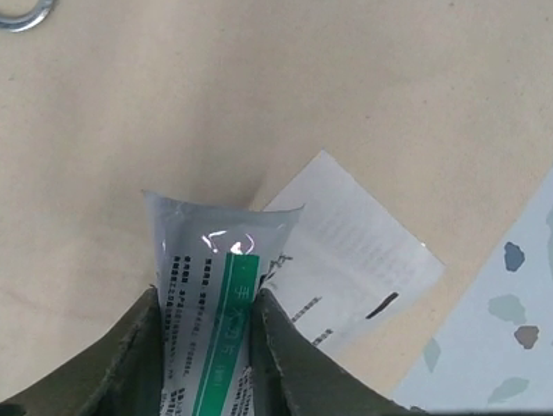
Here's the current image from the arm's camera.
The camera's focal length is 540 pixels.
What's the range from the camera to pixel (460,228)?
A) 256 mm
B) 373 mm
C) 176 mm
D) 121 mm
C
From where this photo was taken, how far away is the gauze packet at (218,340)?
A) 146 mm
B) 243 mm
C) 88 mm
A
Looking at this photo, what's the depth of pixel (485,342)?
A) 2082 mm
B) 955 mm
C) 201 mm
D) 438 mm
C
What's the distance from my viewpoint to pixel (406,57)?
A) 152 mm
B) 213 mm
A
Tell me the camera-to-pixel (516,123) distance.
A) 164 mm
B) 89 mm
A
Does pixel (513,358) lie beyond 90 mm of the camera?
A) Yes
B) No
A
